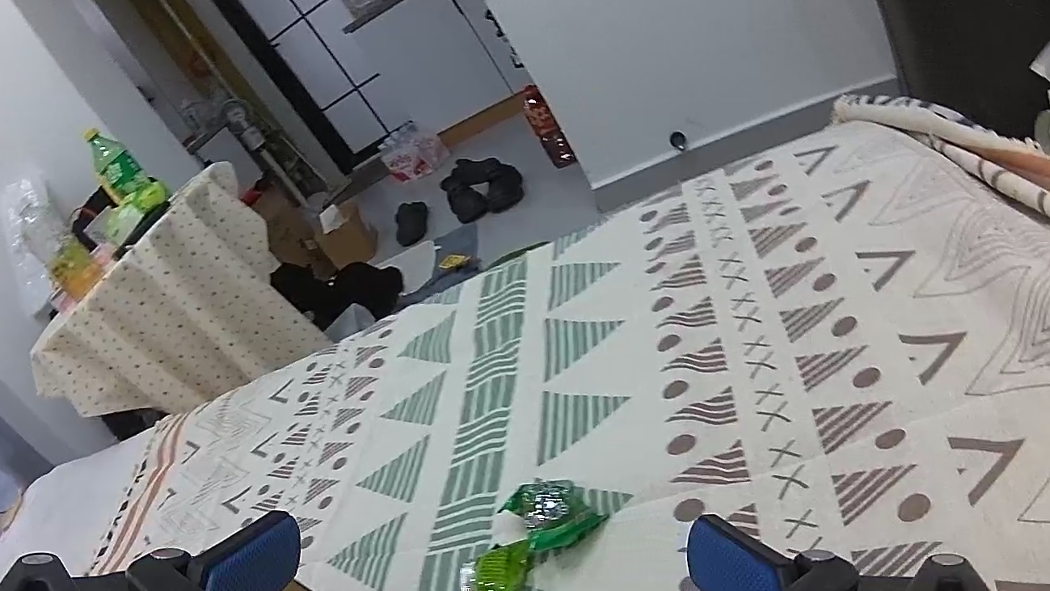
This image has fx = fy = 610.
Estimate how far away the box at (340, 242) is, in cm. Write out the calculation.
Real size ~ 18.1 cm
Endpoints: (326, 254), (366, 224)
Size in the image = sqrt((366 - 326)**2 + (254 - 224)**2) = 50 px
Depth = focal length * real size / size in the image = 610 * 18.1 / 50 = 220.8 cm
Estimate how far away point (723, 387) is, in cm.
35.6
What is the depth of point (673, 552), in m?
0.299
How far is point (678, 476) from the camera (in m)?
0.329
